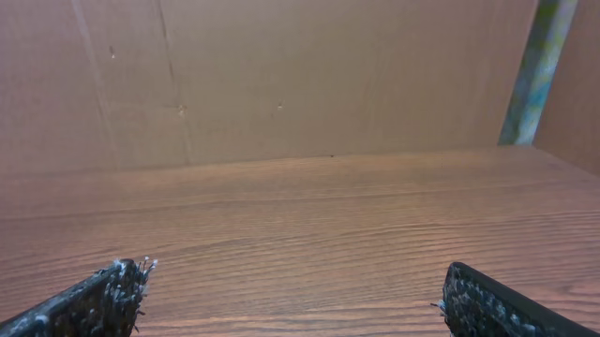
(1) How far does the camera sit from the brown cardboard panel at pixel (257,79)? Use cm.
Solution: 57
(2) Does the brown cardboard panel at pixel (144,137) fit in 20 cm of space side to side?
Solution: Yes
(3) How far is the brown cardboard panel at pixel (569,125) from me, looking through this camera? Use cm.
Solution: 56
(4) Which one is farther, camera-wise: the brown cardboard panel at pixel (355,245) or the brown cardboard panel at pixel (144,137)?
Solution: brown cardboard panel at pixel (144,137)
